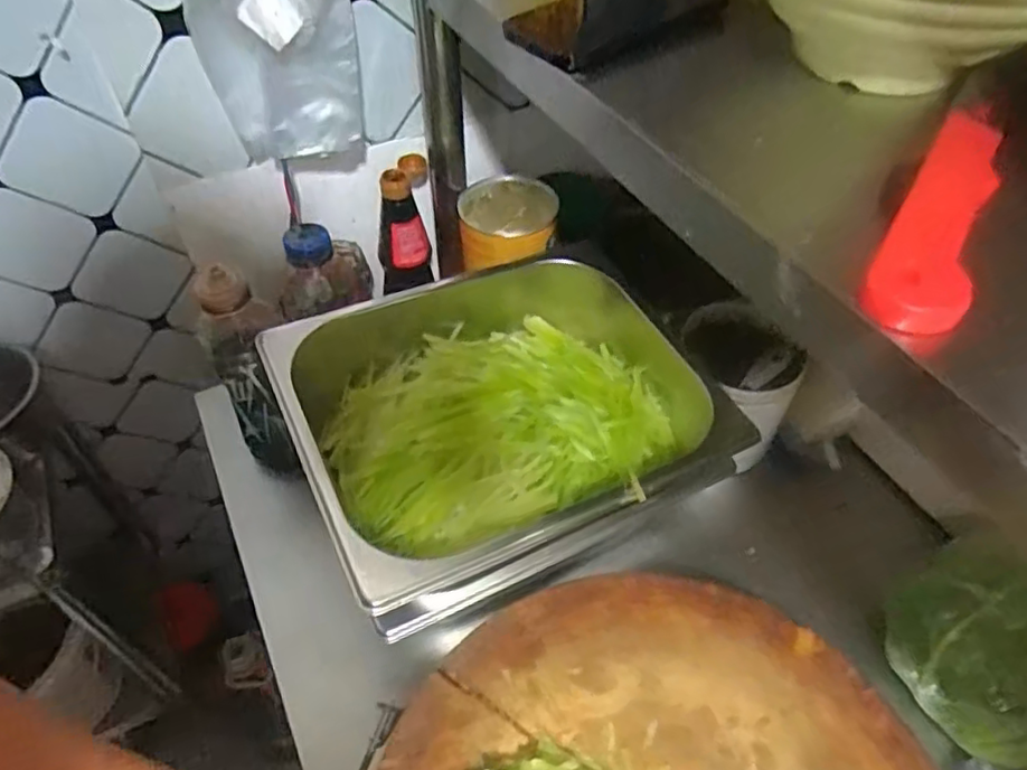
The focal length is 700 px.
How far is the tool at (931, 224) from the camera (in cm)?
30.8
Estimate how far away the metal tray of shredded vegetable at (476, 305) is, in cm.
58.9
